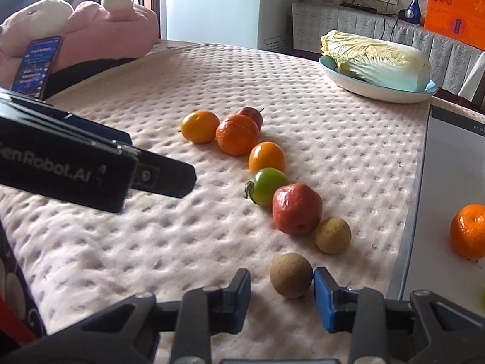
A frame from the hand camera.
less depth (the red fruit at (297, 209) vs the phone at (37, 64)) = red fruit
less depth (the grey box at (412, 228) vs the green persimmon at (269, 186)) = grey box
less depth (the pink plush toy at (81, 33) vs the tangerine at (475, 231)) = tangerine
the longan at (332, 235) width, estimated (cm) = 2.4
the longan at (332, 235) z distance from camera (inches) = 7.3
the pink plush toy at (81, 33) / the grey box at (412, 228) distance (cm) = 59.6
